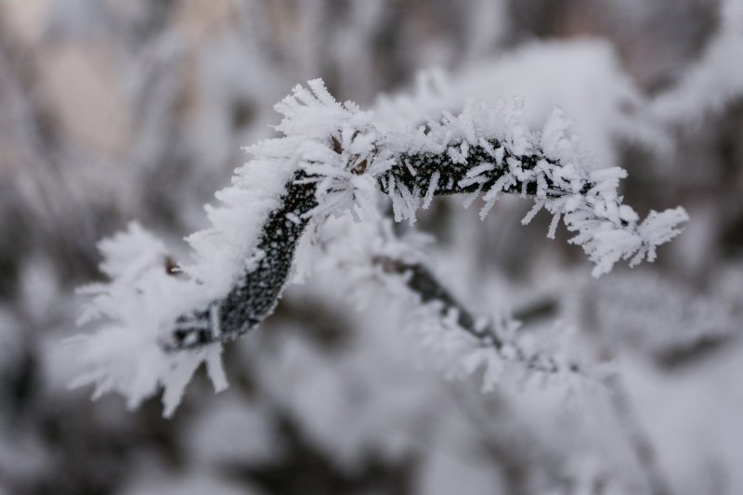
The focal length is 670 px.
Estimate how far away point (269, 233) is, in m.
0.100
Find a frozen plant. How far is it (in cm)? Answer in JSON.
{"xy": [341, 187], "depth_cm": 9.5}
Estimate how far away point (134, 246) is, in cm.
12.2
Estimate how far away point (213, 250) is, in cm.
10.4
